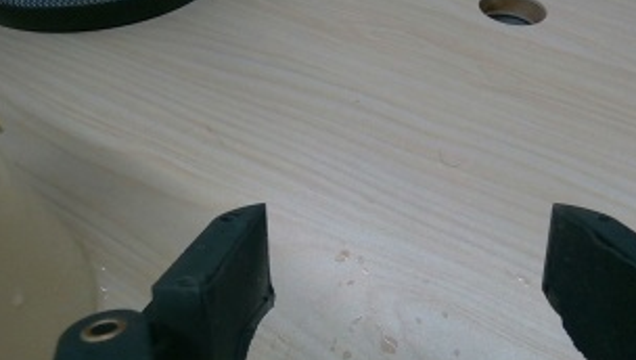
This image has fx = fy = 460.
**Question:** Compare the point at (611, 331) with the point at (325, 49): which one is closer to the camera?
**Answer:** The point at (611, 331).

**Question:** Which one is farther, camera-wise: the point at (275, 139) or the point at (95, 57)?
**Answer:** The point at (95, 57).

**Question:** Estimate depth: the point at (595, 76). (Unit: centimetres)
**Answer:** 27.2 centimetres.

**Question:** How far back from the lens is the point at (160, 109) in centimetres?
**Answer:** 26.6 centimetres.

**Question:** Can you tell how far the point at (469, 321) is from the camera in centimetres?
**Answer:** 17.0 centimetres.

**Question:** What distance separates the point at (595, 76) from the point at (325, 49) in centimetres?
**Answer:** 17.3 centimetres.

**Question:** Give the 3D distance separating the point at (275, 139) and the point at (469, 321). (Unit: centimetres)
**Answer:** 13.4 centimetres.

